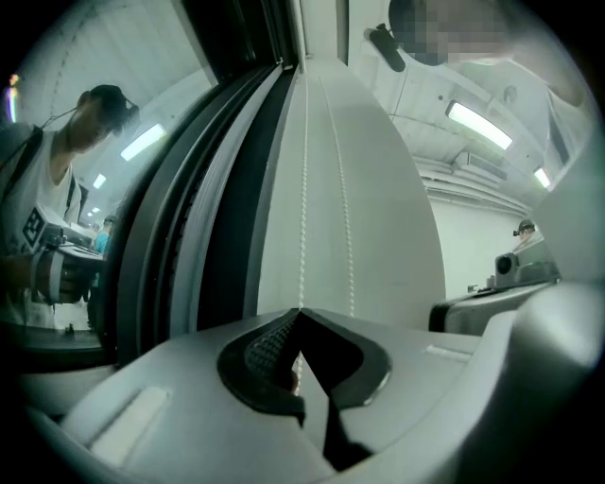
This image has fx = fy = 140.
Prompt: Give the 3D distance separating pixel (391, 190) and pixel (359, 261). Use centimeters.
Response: 11.3 cm.

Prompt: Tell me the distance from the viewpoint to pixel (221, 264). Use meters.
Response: 0.129 m.

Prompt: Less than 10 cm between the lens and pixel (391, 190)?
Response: Nope.

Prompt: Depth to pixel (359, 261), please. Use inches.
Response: 5.8 in.

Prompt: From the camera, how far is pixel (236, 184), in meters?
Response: 0.157 m.

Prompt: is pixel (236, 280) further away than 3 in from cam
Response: Yep.

